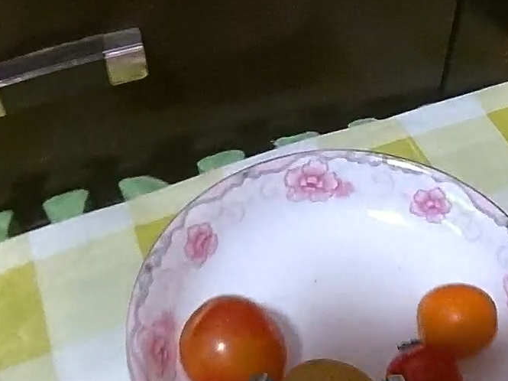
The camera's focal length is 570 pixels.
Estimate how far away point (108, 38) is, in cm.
23.9
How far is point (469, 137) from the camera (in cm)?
33.7
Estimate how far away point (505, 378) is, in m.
0.235
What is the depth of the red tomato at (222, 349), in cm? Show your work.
Physical size ≈ 3.9 cm
Endpoints: (182, 367), (276, 327)
Size in pixels = √((276 - 182)² + (367 - 327)²) = 102 px
Distance = focal length × physical size / size in pixels = 570 × 3.9 / 102 = 21.8 cm
